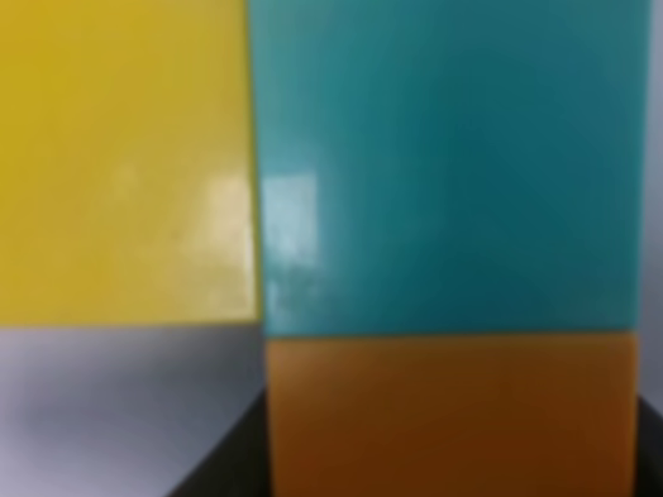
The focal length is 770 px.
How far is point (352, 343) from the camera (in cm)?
9.3
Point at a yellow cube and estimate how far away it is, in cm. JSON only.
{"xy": [122, 129], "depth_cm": 8.9}
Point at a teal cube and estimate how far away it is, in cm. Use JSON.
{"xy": [449, 135], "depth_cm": 8.8}
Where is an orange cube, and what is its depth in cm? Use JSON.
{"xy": [449, 420], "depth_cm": 9.4}
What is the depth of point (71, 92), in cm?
8.8
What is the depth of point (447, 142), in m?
0.089
